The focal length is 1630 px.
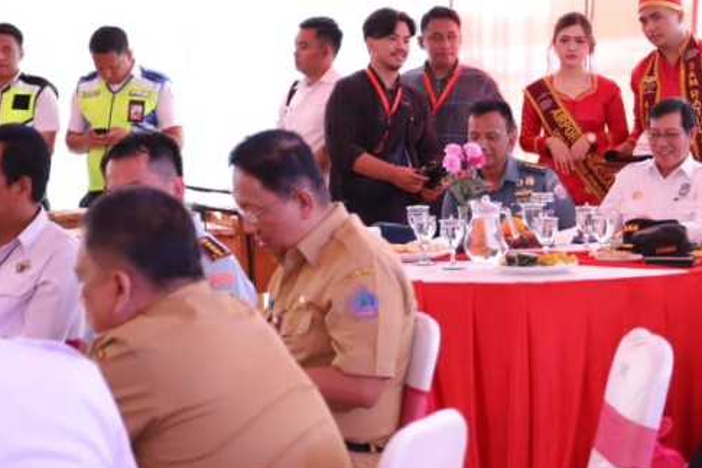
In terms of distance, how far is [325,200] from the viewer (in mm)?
3120

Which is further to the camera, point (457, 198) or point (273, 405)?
point (457, 198)

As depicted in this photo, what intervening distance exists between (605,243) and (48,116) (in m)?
3.69

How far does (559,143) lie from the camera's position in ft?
21.2

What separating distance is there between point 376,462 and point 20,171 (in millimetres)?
985

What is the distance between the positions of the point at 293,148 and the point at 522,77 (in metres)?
4.66

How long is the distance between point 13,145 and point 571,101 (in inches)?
136

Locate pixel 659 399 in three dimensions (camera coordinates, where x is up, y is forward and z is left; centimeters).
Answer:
(-30, 289, -55)

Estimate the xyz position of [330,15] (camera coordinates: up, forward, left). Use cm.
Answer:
(110, 821, 11)

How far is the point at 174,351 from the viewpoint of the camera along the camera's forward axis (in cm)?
225

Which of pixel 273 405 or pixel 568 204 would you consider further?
pixel 568 204

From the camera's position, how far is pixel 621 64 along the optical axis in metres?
7.39

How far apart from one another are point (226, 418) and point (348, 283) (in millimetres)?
810

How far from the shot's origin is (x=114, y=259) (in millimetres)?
2332

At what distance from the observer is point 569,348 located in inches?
179

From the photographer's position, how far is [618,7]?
290 inches

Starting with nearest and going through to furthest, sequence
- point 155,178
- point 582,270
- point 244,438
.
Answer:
1. point 244,438
2. point 155,178
3. point 582,270

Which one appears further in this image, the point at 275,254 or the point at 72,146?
the point at 72,146

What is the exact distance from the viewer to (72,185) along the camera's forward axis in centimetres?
909

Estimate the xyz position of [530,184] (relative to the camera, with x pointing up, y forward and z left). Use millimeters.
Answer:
(172, 5620, -622)

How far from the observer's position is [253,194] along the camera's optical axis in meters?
3.07

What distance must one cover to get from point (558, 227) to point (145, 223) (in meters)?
3.42

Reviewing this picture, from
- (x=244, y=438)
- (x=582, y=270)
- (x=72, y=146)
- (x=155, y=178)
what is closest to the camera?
(x=244, y=438)
